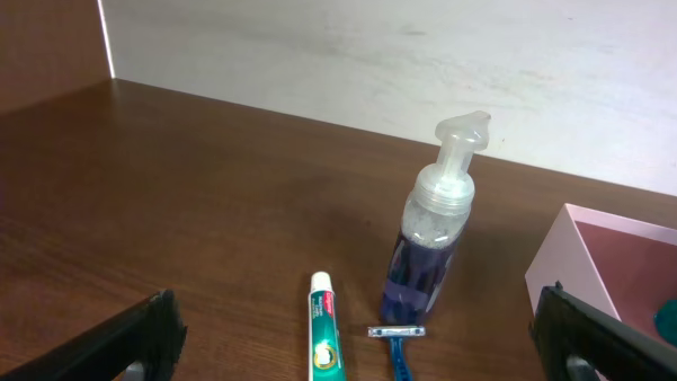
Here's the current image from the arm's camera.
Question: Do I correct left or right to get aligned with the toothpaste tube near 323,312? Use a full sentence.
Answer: Horizontally, the toothpaste tube near 323,312 is offset from the gripper to the left.

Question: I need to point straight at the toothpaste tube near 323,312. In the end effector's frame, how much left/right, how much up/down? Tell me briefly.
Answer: It's 1.1 inches left and 5.5 inches down.

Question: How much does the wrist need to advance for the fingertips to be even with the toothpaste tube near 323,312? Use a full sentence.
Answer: Counting only the direction the gripper points, the toothpaste tube near 323,312 is ahead of the jaw tips by 5.2 inches.

